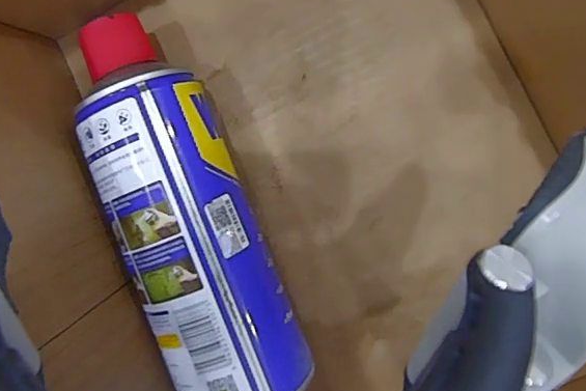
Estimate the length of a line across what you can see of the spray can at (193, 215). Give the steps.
Real size ≈ 6.2 cm
Edge pixels: (116, 246), (245, 195)
Apparent size = √((245 - 116)² + (246 - 195)²) = 139 px
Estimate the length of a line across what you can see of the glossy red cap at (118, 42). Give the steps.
Real size ≈ 3.2 cm
Edge pixels: (83, 55), (147, 32)
Apparent size = √((147 - 83)² + (55 - 32)²) = 68 px
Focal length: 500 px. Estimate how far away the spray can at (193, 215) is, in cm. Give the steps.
Distance from the camera = focal length × real size / apparent size = 500 × 6.2 / 139 = 22.3 cm
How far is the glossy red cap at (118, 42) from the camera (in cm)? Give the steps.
Distance from the camera = focal length × real size / apparent size = 500 × 3.2 / 68 = 23.5 cm
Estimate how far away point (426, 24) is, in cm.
25.7
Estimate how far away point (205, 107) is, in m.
0.235
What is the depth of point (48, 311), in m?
0.185
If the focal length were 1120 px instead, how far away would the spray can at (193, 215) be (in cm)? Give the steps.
Distance from the camera = focal length × real size / apparent size = 1120 × 6.2 / 139 = 50.0 cm
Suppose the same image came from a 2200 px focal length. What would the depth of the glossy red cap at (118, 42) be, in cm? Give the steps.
Distance from the camera = focal length × real size / apparent size = 2200 × 3.2 / 68 = 103.5 cm
